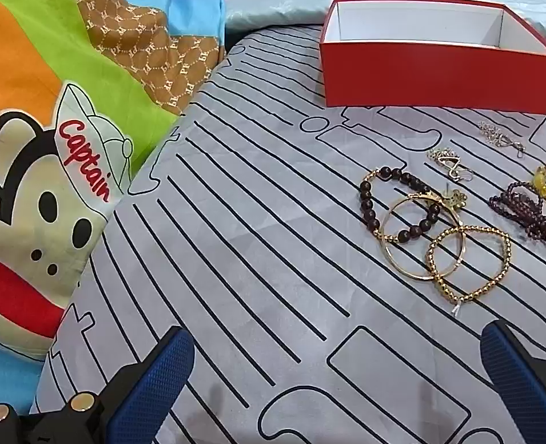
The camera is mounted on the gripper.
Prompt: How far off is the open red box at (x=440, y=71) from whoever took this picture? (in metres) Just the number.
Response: 0.262

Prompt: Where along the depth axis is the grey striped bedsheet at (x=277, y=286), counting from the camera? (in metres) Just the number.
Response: 0.210

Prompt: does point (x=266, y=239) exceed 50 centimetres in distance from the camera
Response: No

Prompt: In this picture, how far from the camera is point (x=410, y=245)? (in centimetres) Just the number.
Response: 20.8

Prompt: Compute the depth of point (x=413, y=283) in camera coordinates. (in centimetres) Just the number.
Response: 19.1

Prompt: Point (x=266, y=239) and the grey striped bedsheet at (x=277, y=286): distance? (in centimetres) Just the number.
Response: 3.7

